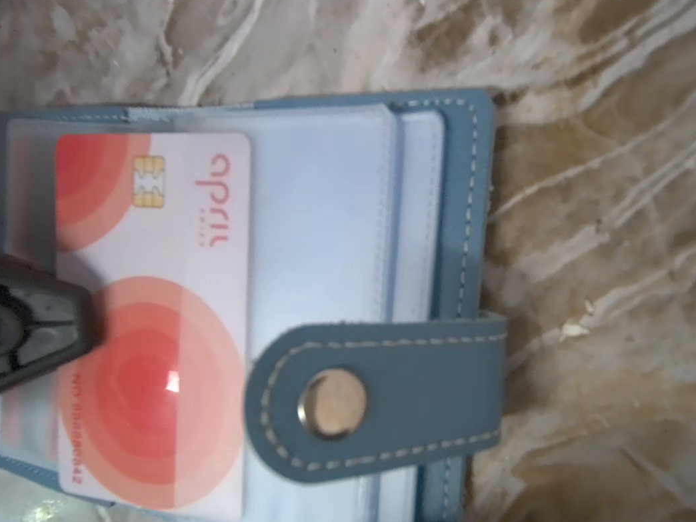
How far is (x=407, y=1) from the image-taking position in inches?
4.12

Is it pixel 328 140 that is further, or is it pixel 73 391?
pixel 73 391

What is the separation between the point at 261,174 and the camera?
0.11 meters

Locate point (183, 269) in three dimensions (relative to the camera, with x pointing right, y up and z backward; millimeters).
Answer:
(-37, -3, -115)

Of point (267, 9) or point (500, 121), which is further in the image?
point (267, 9)

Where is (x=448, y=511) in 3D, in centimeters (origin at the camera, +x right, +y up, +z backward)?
(2.1, -4.8, -8.6)

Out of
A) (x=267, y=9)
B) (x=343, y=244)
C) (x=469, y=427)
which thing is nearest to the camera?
(x=469, y=427)

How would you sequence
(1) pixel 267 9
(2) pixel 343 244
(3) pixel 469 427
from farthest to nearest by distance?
(1) pixel 267 9
(2) pixel 343 244
(3) pixel 469 427

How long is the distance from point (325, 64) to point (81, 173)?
0.07m

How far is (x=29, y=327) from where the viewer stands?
4.71 inches

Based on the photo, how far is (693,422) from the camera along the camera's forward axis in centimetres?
6.9

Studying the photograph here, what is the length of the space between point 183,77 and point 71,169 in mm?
36

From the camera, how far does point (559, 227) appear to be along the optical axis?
0.275ft

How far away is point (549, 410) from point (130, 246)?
0.343ft

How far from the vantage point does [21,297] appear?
4.67 inches

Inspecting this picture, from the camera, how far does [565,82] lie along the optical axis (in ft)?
0.28

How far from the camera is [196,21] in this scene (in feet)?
0.45

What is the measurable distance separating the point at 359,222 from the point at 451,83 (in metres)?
0.04

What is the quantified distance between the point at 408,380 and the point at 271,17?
9.5 cm

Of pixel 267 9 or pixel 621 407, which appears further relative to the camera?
pixel 267 9

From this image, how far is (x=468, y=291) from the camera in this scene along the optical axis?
0.09 m

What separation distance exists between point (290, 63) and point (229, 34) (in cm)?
2.1

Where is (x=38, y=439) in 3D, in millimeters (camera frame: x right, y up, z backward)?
(-91, -51, -149)
